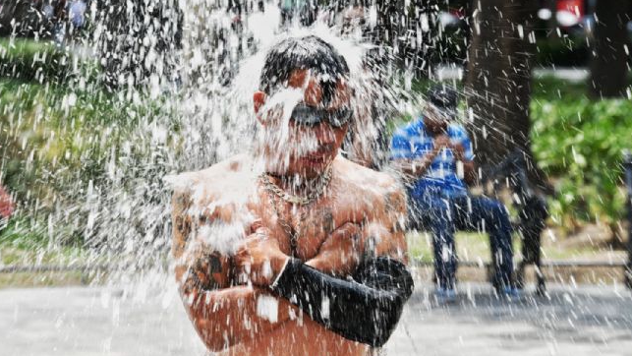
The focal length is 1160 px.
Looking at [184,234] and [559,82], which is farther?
[559,82]

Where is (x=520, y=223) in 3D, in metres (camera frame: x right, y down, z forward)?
(1.75, 0.39, 9.89)

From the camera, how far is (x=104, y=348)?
705 centimetres

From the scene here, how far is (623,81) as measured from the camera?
18.3m

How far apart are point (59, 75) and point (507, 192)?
721 cm

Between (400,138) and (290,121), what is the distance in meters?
6.29

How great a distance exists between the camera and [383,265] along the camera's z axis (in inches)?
104

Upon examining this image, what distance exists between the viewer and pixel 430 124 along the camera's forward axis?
29.2ft

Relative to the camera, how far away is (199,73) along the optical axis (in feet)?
33.3

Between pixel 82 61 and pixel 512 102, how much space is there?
6.21 meters

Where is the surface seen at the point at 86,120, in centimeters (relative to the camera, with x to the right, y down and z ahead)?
(-243, -61, 1234)

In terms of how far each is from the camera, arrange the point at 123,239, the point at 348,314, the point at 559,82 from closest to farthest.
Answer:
the point at 348,314, the point at 123,239, the point at 559,82

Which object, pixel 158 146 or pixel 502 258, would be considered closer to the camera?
pixel 502 258

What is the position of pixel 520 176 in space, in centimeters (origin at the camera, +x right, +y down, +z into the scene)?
(176, -1, 1000)

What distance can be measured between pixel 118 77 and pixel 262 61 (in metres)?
11.9

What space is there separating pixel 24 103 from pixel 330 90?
1052cm

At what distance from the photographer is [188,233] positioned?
2.77 m

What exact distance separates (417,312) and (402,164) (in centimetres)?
116

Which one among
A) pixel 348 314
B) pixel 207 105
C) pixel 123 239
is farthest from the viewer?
pixel 123 239

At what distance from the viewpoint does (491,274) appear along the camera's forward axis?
9.60 metres

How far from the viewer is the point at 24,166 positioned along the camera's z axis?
1220cm

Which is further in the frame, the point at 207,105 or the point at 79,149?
the point at 79,149

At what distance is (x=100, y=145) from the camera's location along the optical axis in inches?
472
